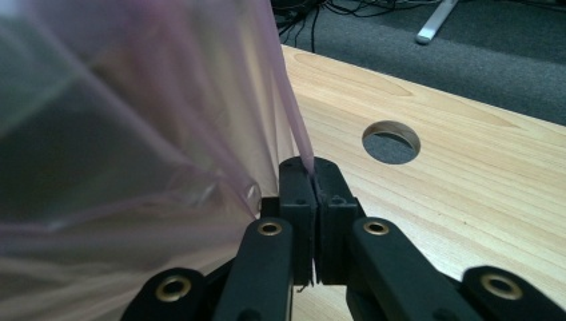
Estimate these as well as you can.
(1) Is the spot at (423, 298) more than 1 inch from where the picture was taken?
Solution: yes
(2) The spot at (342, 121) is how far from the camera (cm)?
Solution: I'd estimate 27.4 centimetres.
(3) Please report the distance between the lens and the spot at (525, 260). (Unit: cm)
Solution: Its depth is about 19.0 centimetres.
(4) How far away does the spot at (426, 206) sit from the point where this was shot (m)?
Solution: 0.218 metres or so.
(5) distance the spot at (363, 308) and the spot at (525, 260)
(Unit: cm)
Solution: About 19.0 centimetres.
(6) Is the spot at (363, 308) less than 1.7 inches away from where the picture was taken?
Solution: no
